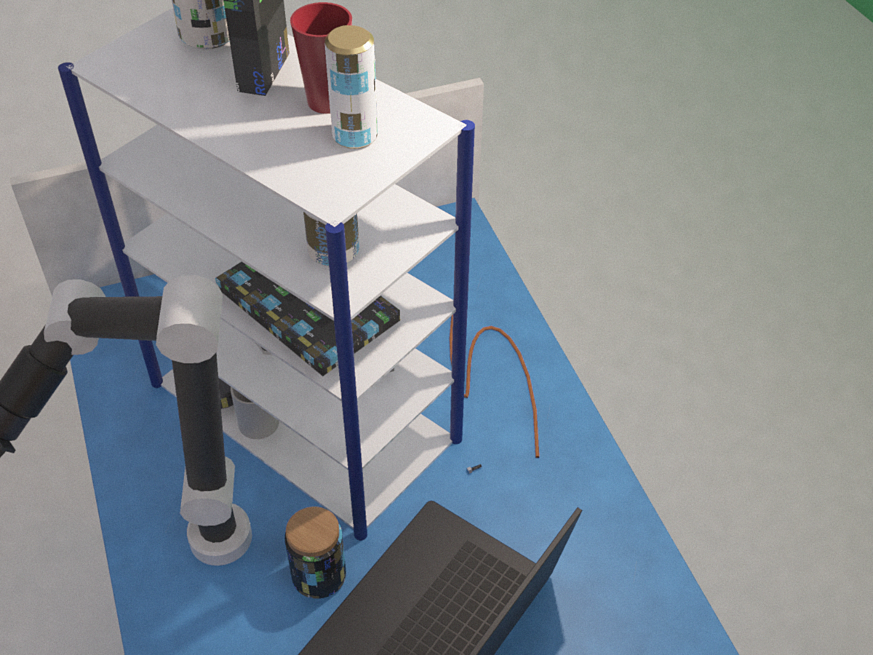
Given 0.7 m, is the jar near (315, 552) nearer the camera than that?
no
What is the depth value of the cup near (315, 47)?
approximately 1.23 m
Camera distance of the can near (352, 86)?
approximately 1.20 m
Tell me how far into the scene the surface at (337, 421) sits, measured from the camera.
approximately 1.59 m
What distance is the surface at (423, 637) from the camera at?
approximately 1.52 m
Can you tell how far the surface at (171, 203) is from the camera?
approximately 1.43 m
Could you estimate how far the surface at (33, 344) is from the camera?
approximately 1.48 m
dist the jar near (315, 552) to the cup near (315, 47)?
approximately 0.67 m
